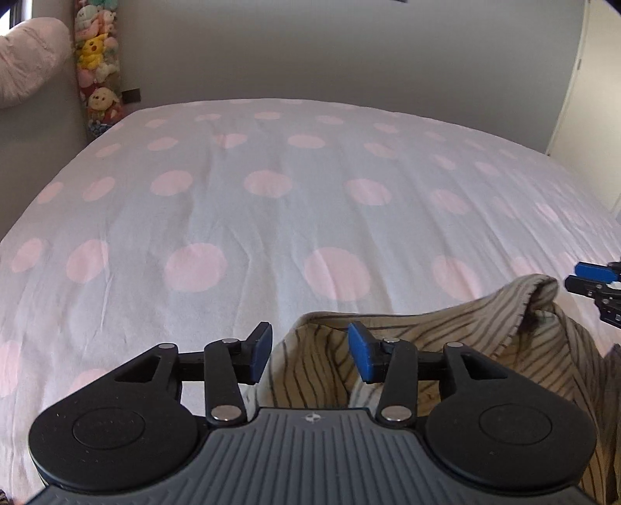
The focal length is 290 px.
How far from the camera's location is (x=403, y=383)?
0.076 m

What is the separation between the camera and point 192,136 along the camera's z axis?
0.497m

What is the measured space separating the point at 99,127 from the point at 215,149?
1.270 meters

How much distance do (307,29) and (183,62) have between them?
0.646m

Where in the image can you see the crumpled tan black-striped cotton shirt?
(481,326)

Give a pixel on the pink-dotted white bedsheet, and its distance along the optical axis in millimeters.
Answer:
(271, 217), 333 millimeters

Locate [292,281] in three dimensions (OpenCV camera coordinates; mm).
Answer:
(-19, 20, 270)

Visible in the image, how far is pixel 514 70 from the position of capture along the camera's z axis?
45.86 inches

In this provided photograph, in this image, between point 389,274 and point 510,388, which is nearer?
point 510,388

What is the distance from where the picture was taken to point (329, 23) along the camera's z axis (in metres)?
1.056

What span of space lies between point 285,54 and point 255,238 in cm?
129.7

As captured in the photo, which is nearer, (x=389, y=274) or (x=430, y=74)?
(x=389, y=274)

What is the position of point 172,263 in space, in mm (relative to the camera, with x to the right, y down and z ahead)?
(-142, 4, 269)

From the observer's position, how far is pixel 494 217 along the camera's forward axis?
40.8 centimetres

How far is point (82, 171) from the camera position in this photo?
404 mm

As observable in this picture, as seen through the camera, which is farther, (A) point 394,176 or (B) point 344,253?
(A) point 394,176

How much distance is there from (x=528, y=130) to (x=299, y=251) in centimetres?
206.4

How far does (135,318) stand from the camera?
220mm

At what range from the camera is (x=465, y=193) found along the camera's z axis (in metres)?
0.447
